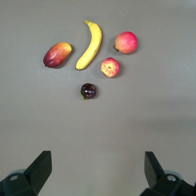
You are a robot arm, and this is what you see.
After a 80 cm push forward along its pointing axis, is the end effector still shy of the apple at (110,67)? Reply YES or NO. NO
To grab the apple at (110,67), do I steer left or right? Right, as far as I can tell.
